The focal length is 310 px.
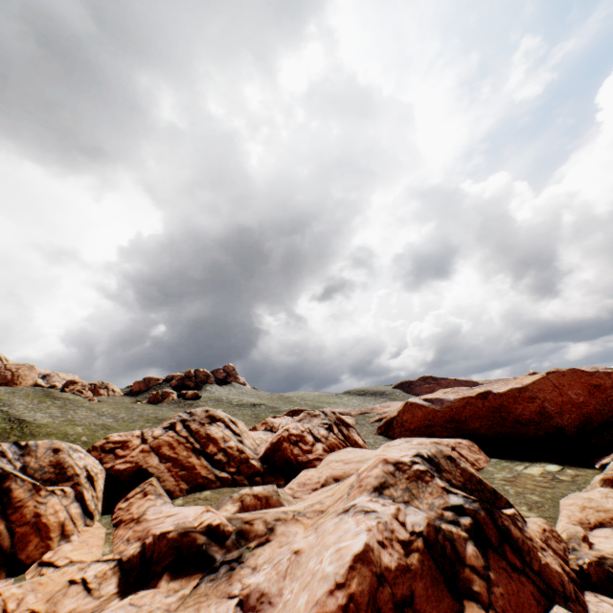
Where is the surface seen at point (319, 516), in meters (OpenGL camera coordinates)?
(0.73, -11.81, -17.22)

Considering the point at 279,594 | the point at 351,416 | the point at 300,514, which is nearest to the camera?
the point at 279,594

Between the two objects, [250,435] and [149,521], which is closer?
[149,521]

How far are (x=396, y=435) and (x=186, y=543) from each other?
37.1 metres

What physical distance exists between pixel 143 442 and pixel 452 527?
2931 cm

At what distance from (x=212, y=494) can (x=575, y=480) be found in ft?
111

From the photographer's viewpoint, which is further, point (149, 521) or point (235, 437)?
point (235, 437)

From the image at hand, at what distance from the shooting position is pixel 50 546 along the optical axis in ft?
61.0

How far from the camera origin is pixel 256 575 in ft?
45.9

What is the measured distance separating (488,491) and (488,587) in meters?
7.22

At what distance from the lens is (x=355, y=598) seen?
9.24 metres

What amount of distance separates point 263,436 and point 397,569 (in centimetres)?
3307

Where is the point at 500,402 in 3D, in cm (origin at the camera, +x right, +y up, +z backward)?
(2729, -1354, -4312)

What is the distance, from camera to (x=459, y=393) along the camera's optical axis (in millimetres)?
53031

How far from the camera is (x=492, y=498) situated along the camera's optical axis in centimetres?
1691

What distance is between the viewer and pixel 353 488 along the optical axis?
55.5 feet

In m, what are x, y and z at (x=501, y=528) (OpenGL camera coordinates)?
(8.59, -9.77, -13.51)

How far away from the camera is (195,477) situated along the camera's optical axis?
94.0 ft

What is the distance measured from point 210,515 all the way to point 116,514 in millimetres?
10850

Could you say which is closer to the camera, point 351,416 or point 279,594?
point 279,594

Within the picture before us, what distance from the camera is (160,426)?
112 ft

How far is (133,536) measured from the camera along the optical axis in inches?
773

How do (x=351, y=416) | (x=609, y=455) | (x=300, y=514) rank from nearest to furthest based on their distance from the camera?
(x=300, y=514) → (x=609, y=455) → (x=351, y=416)
